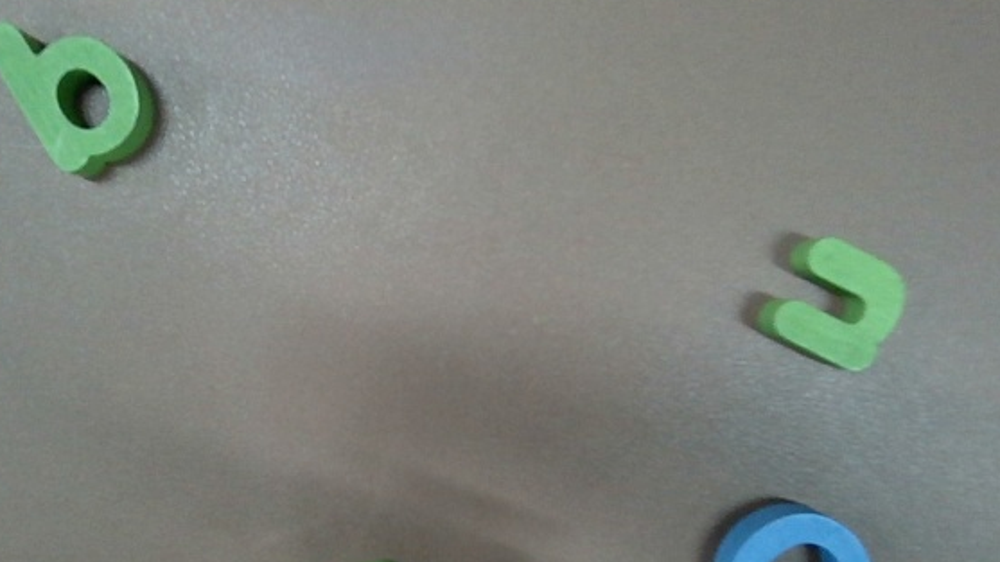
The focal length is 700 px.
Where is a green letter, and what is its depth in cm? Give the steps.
Pixel: (47, 78)
Endpoints: (25, 113), (119, 56)
Apparent size = √((119 − 25)² + (113 − 56)²) = 110 px
True size ≈ 2.3 cm
Distance from the camera = focal length × true size / apparent size = 700 × 2.3 / 110 = 14.6 cm
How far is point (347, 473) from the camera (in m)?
0.161
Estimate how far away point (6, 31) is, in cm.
14.0
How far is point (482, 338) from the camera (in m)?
0.156
